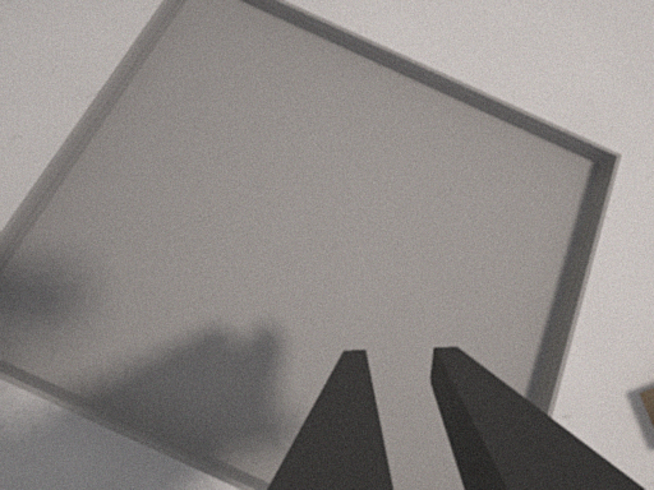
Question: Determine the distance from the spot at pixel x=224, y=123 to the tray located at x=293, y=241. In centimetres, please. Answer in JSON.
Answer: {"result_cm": 7.5}

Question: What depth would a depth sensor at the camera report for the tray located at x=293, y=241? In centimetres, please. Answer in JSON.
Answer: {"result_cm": 18.3}

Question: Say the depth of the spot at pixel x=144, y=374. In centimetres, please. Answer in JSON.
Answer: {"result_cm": 16.4}

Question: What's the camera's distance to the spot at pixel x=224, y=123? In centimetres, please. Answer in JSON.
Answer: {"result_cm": 19.3}

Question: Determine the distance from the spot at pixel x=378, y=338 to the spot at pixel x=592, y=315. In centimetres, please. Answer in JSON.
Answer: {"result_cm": 11.8}

